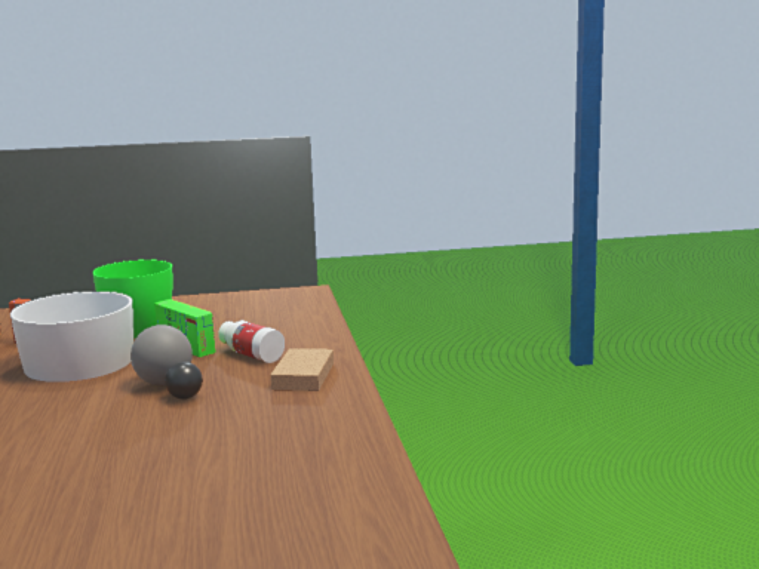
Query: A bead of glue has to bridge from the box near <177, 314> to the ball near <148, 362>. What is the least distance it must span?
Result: ~2.3in
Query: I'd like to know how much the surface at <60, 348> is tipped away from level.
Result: ~86°
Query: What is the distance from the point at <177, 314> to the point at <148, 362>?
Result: ~6.3in
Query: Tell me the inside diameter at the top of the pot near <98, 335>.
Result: ~5.6in
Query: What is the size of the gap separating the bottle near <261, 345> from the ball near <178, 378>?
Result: ~4.0in
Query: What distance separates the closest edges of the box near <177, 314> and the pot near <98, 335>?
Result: ~1.7in
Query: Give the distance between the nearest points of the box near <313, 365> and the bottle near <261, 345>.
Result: ~0.8in
